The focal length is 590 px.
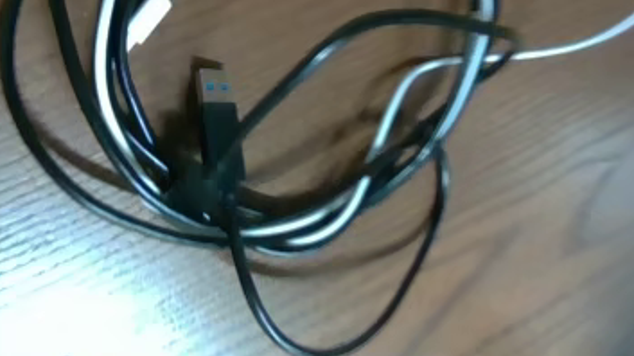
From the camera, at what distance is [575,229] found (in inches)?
13.96

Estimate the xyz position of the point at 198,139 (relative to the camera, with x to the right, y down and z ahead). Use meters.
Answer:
(-0.043, -0.014, 0.206)

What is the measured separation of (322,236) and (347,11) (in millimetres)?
90

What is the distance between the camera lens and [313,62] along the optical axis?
227mm

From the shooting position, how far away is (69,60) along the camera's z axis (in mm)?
174

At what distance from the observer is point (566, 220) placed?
0.348m

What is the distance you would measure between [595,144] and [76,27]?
11.25 inches

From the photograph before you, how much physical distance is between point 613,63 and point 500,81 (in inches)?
3.40

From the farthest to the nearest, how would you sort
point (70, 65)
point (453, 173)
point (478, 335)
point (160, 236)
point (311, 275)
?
point (478, 335) > point (453, 173) > point (311, 275) > point (160, 236) > point (70, 65)

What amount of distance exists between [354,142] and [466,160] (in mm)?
69

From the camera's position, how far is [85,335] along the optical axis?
0.204 meters

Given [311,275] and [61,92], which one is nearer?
[61,92]

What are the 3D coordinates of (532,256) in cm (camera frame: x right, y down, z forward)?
(11.8, 4.4, 33.9)

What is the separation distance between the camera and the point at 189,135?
0.208m

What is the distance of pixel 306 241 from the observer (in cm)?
24.0

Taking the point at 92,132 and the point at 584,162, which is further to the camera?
the point at 584,162

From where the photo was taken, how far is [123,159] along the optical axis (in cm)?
18.9

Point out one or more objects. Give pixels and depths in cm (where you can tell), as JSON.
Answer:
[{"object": "small plug", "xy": [216, 89], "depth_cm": 20.4}, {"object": "cables", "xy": [207, 193]}]
